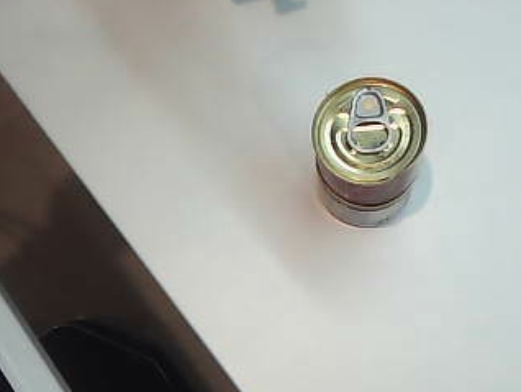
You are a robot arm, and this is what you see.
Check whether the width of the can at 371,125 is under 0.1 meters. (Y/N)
Y
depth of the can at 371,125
Somewhere near 0.355 meters.
